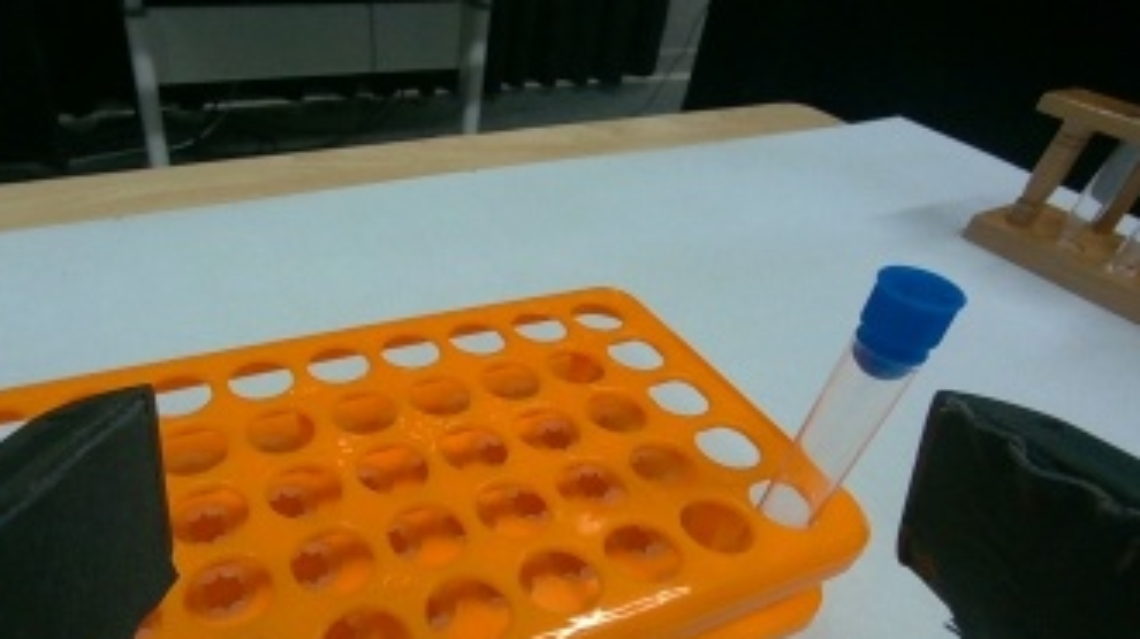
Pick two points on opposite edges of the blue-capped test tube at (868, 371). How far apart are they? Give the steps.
Real size ≈ 6.8 cm
Opposite edges: (774, 520), (930, 275)
Apparent size = √((930 - 774)² + (520 - 275)²) = 290 px
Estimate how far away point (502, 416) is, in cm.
20.9
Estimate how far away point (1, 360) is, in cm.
27.9
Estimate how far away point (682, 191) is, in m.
0.455
